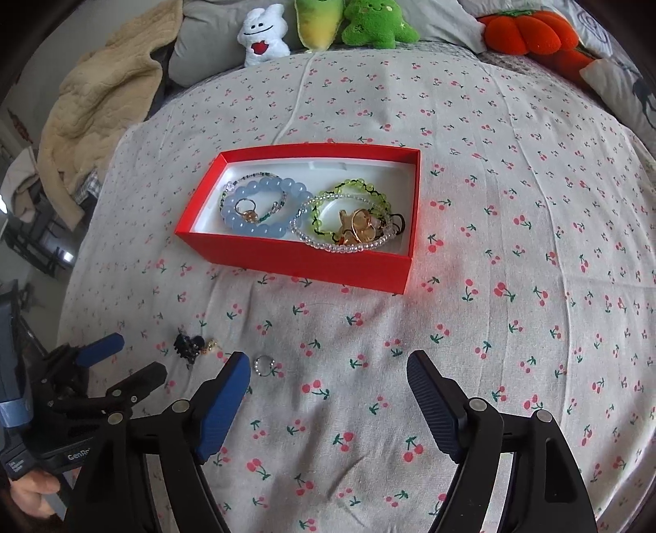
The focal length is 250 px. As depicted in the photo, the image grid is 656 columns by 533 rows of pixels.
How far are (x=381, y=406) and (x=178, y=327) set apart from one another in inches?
7.11

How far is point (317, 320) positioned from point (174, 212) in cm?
22.8

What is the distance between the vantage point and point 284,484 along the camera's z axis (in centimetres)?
13.1

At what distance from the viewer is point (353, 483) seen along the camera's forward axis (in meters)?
0.122

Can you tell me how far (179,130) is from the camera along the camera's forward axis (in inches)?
13.41

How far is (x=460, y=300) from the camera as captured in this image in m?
0.160

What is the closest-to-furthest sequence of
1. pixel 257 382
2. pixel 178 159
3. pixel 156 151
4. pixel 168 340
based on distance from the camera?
pixel 257 382 → pixel 168 340 → pixel 178 159 → pixel 156 151

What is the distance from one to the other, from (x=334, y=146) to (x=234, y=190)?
0.310ft

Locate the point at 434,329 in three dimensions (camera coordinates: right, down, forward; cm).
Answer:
(7.0, 2.7, 15.6)

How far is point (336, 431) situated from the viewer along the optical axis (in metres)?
0.145

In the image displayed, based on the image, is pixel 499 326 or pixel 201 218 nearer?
pixel 499 326

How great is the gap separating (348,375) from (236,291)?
11.2cm

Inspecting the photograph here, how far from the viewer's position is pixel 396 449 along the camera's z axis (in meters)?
0.131

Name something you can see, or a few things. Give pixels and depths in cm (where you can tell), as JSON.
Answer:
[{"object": "red box", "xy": [295, 258], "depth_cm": 16.3}, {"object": "blue bead bracelet", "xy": [263, 209]}]

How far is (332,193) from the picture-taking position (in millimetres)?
169

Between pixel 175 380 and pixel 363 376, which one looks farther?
pixel 175 380

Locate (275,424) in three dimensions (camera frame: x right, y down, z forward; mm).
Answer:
(-37, 95, 155)

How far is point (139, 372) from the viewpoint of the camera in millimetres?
133
